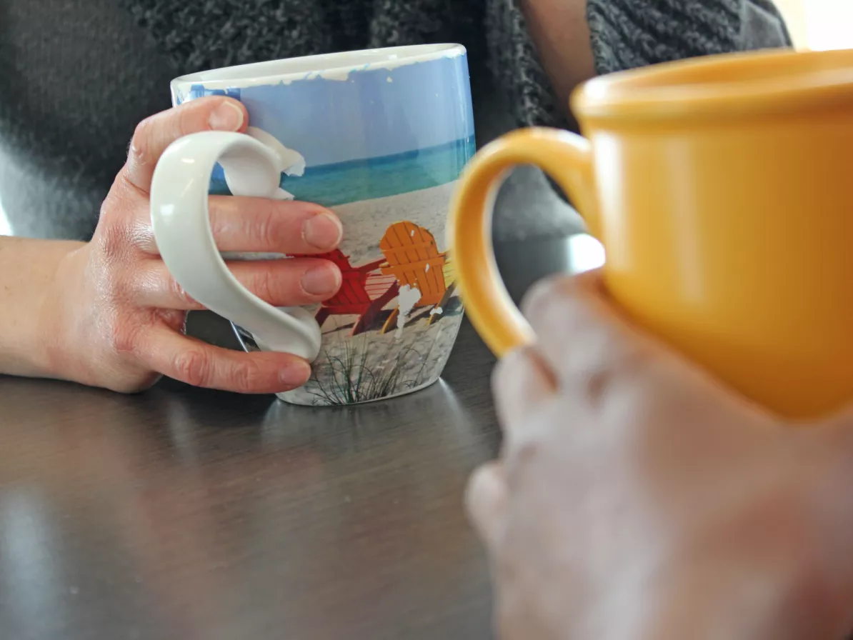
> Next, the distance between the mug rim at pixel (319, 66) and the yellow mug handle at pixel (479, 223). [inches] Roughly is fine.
Somewhere around 6 inches.
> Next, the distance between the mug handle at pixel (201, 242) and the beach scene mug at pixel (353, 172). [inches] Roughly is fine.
Somewhere around 2 inches.
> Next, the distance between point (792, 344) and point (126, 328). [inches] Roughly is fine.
Somewhere around 10 inches.
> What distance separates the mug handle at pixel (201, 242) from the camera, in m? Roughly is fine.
Roughly 0.39 meters.
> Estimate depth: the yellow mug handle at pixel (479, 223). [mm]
It's about 347 millimeters away.
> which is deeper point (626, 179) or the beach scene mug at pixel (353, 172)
The beach scene mug at pixel (353, 172), it's more distant.
